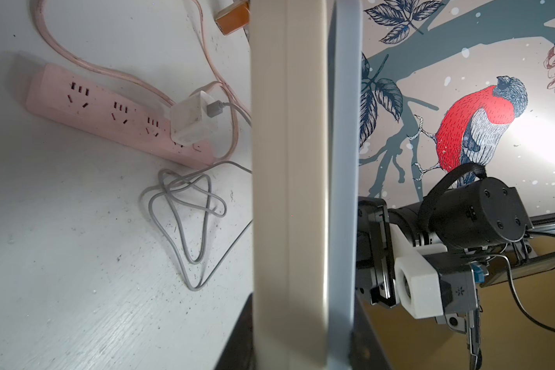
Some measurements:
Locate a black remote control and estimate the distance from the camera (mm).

Can't see any black remote control

